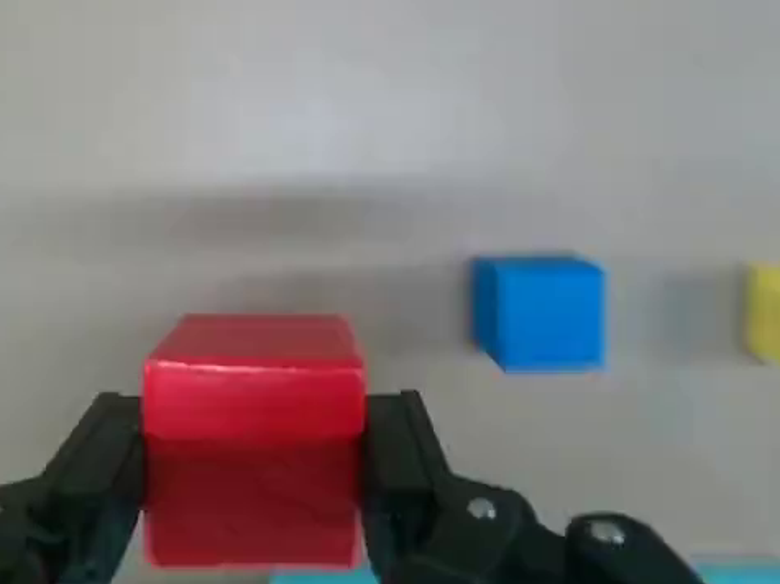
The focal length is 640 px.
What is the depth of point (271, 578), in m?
0.356
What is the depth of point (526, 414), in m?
0.349
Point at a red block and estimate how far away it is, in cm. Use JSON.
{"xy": [253, 435], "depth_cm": 12.5}
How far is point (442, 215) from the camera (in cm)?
34.0
